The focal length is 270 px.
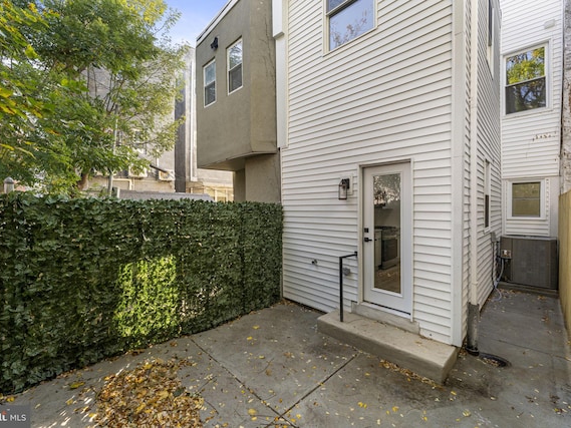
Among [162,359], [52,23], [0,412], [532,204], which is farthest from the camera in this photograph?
[532,204]

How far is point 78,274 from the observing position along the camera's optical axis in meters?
2.96

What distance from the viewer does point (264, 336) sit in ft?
12.6

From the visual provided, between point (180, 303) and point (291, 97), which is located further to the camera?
point (291, 97)

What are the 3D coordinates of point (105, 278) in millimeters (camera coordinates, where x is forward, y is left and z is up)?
(3148, 2155, -771)

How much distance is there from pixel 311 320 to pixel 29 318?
3.56 meters

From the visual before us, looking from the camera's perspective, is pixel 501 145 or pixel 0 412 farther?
pixel 501 145

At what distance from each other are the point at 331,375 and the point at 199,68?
7.68 meters

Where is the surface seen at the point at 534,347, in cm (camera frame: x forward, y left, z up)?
(341, -315, -169)

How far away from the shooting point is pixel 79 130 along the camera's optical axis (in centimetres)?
536

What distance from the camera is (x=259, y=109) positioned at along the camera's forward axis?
5.42m

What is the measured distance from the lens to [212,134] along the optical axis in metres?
6.62

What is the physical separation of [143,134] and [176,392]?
8.98 meters

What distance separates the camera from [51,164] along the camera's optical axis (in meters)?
4.58

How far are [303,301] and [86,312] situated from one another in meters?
3.36

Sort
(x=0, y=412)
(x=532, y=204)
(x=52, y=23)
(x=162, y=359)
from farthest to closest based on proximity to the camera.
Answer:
1. (x=532, y=204)
2. (x=52, y=23)
3. (x=162, y=359)
4. (x=0, y=412)

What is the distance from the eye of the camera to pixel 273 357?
327cm

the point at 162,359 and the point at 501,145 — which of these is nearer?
the point at 162,359

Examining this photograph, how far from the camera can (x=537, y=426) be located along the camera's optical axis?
2206mm

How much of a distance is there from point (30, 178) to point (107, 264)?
3.19 meters

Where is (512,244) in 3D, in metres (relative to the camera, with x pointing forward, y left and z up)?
(5.79, -4.90, -0.65)

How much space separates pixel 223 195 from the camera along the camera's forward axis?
657 inches

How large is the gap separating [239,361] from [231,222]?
210cm
